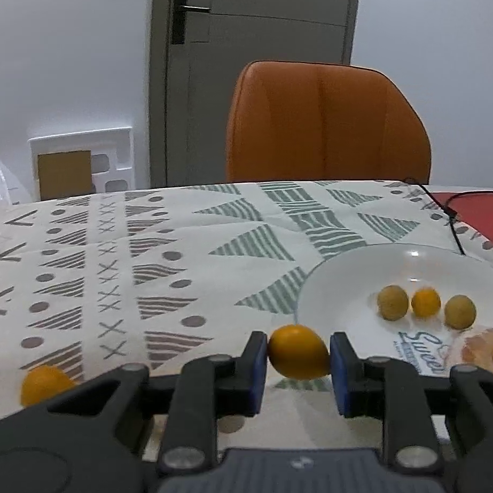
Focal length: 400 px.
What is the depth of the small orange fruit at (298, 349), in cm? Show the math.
Physical span ≈ 2.1 cm
Edge pixels: (297, 324), (300, 380)
Span in the image = √((300 − 297)² + (380 − 324)²) = 56 px
Depth = focal length × physical span / span in the image = 400 × 2.1 / 56 = 15.0 cm
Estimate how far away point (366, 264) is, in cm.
32.5
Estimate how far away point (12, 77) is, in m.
1.18
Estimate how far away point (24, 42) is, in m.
1.14
